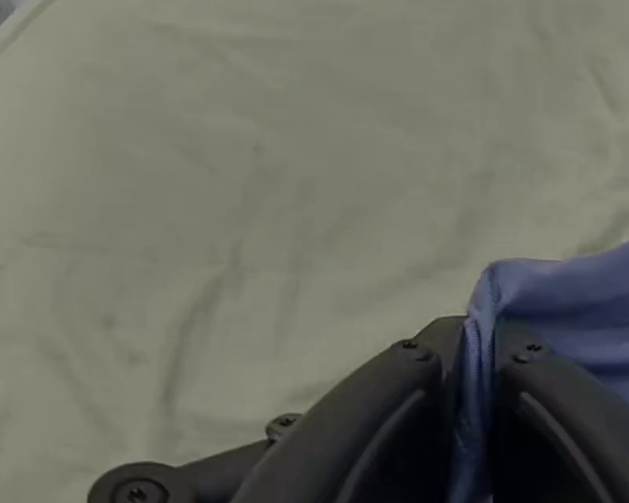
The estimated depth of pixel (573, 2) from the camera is 0.26 m.
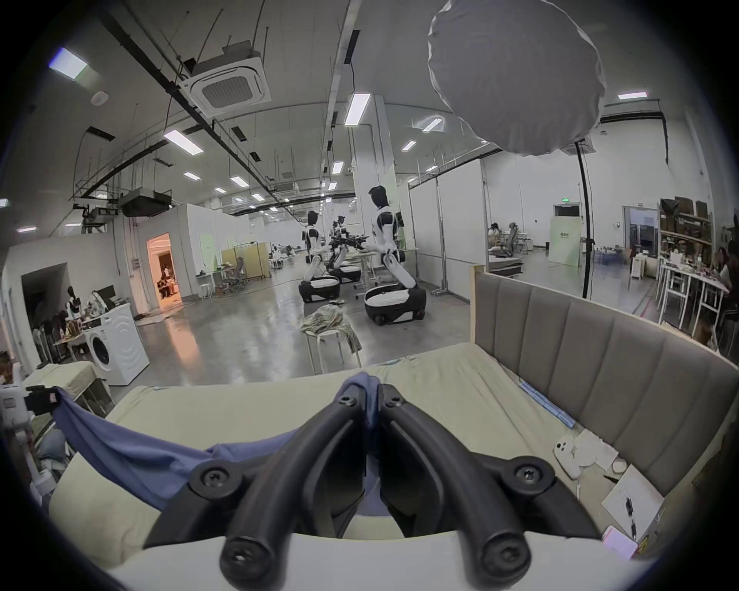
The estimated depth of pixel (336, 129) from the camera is 5.64 m.
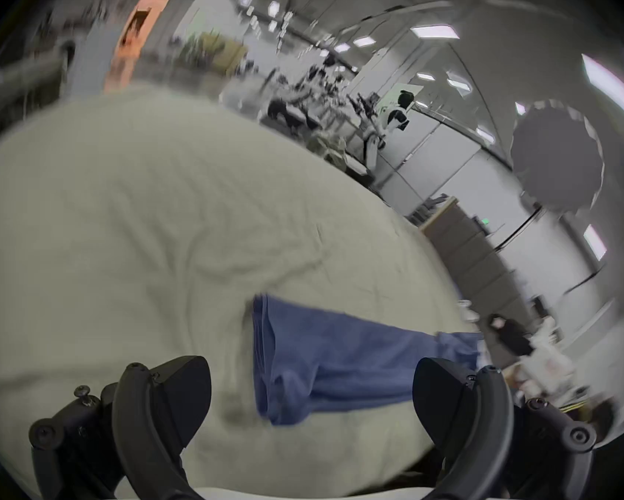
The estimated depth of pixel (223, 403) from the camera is 0.15 m.
